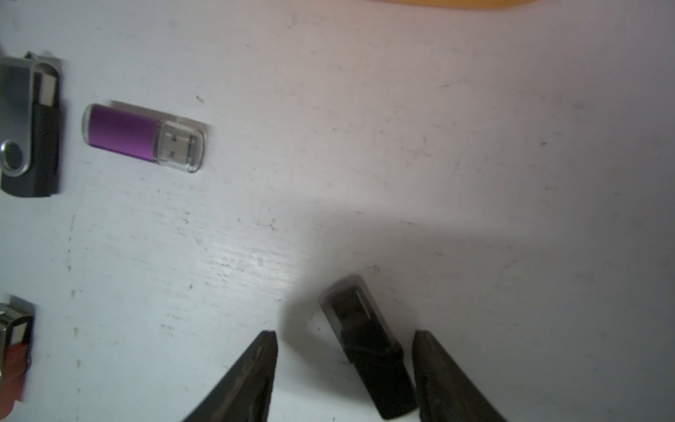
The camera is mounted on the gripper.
Question: From this vantage point, how far off is the purple drive at 123,131?
A: 16 centimetres B: 9 centimetres C: 5 centimetres
Answer: B

Question: From this vantage point, how far off is point 563,314?
A: 9 centimetres B: 5 centimetres
Answer: A

Question: From this vantage point, how far off is point 238,18?
A: 9 centimetres B: 6 centimetres
Answer: A

Question: From this vantage point, how far off is the black usb flash drive at 365,347?
A: 16 centimetres B: 51 centimetres C: 9 centimetres D: 29 centimetres
Answer: C

Question: From this vantage point, how far off is point 296,72?
A: 9 centimetres B: 35 centimetres C: 17 centimetres D: 69 centimetres
Answer: A

Question: From this vantage point, how far off is point 308,245?
A: 10 centimetres B: 6 centimetres C: 4 centimetres D: 3 centimetres
Answer: A

